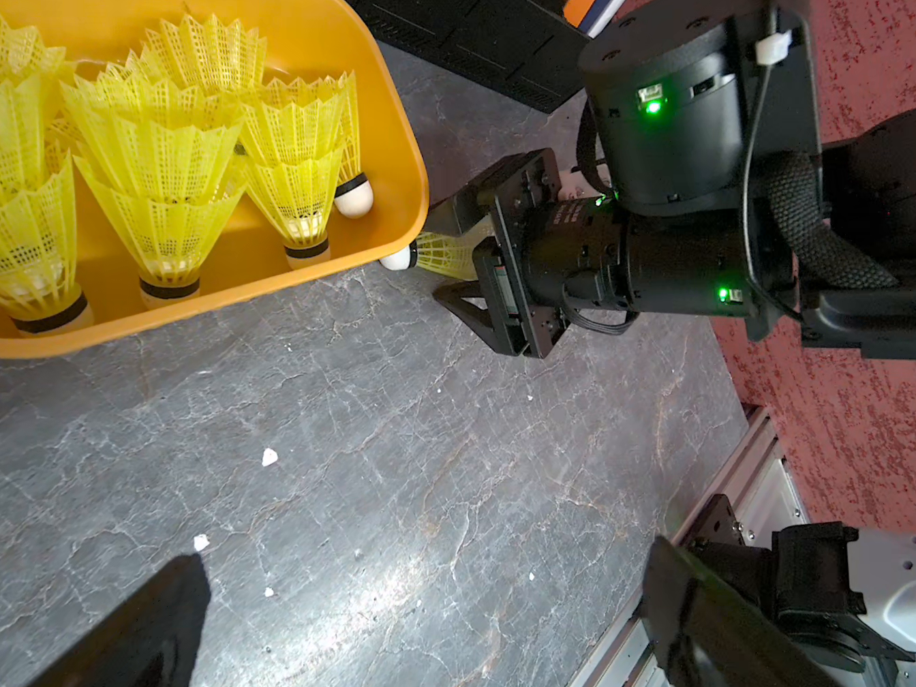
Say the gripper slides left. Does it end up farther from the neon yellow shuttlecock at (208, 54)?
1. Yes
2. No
2.
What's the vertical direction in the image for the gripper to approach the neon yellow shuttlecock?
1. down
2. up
2.
